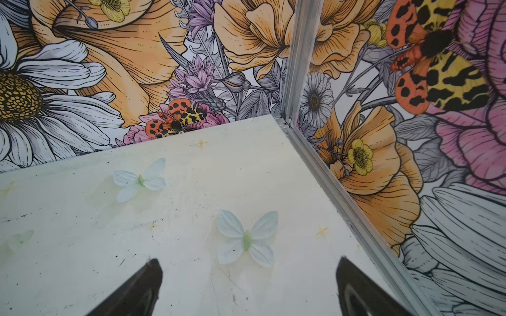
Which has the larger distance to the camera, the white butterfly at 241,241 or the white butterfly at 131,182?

The white butterfly at 131,182.

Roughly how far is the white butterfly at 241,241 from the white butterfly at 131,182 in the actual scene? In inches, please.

9.6 in.

